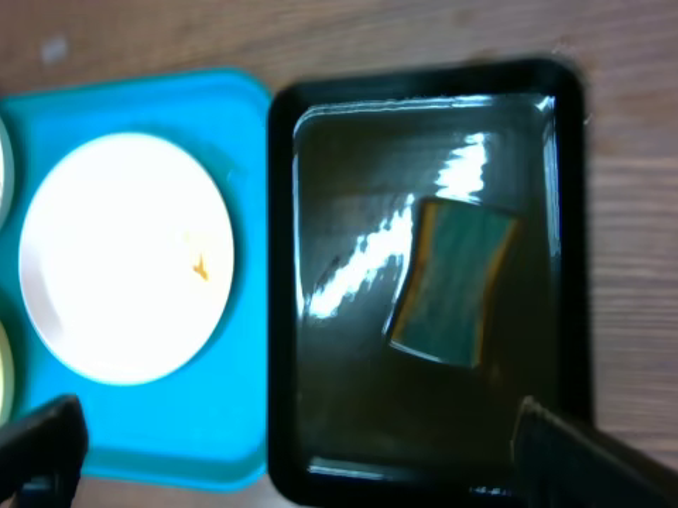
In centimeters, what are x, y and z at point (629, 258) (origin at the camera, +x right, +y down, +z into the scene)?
(17.4, 0.3, 29.2)

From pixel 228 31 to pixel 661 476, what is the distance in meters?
0.37

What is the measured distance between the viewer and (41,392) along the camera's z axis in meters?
0.36

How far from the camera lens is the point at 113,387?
1.145ft

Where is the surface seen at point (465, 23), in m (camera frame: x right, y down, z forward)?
(0.084, -0.155, 0.314)

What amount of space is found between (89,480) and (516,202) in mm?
379

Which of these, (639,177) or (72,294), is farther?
(72,294)

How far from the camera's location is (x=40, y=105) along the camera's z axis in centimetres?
36.3

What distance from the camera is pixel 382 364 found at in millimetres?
311

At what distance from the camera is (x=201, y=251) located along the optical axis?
337mm

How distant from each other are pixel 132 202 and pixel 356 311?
0.20 m

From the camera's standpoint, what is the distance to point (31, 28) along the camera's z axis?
0.38 m

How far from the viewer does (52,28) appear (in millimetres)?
373

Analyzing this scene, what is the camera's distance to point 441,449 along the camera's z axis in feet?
0.99

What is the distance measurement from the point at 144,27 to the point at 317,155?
0.19 meters

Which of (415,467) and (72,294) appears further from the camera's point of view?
(72,294)

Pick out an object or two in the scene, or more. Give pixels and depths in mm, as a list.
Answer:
- wooden table [656,41]: 294 mm
- sponge [451,282]: 305 mm
- black tray [283,282]: 318 mm
